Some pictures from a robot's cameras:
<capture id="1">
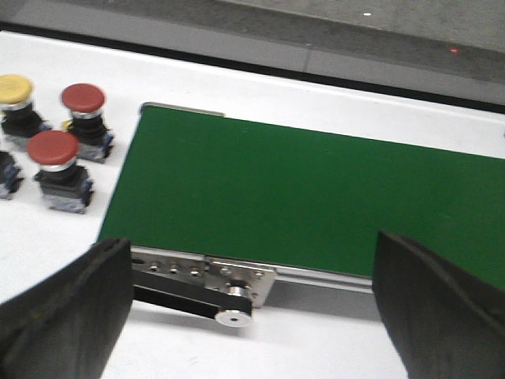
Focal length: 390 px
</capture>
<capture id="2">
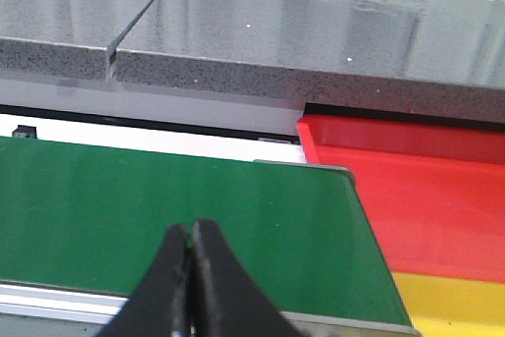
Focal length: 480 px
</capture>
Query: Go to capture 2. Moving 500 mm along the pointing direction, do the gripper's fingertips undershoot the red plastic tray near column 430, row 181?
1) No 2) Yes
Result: 1) No
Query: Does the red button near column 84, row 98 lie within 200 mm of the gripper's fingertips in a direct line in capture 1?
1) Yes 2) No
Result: 2) No
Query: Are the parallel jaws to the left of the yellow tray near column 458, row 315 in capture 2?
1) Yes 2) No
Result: 1) Yes
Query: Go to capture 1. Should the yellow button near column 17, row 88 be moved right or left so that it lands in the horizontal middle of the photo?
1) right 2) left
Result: 1) right
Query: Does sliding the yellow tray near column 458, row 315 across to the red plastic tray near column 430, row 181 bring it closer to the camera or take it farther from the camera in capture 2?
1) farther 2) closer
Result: 1) farther
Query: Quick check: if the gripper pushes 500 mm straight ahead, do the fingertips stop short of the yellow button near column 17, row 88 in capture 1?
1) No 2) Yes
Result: 1) No
